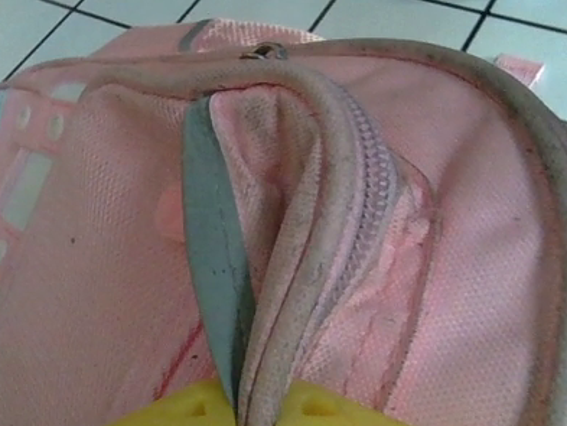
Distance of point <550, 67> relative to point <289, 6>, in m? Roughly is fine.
Going straight from point <289, 6> to point <550, 67> covers 0.18 metres.
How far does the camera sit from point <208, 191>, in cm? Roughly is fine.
The range from the camera to point <208, 191> is 10 centimetres.
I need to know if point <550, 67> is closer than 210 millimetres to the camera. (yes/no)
No
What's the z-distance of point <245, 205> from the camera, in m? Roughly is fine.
From where the picture was taken, point <245, 205> is about 0.10 metres away.
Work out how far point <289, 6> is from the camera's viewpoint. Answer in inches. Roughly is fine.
In camera coordinates, point <289, 6> has a depth of 16 inches.
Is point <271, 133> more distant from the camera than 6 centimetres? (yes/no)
Yes
